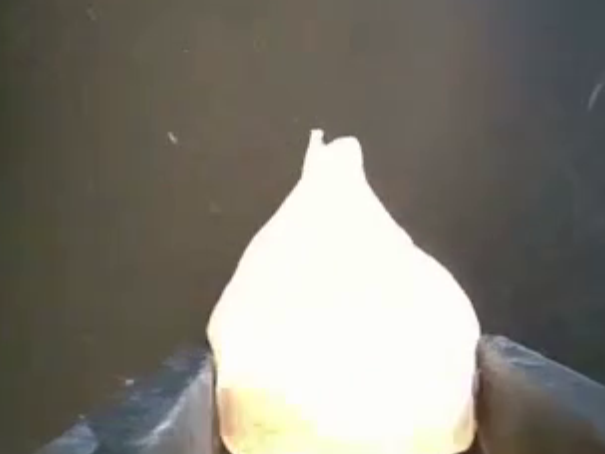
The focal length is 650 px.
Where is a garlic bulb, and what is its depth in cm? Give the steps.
Location: (346, 329)
Endpoints: (210, 318), (460, 289)
Span in the image = √((460 − 210)² + (318 − 289)²) = 252 px
Physical span ≈ 4.1 cm
Distance = focal length × physical span ÷ span in the image = 650 × 4.1 ÷ 252 = 10.6 cm
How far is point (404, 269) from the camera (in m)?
0.106
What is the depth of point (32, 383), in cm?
15.5
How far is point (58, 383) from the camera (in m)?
0.154
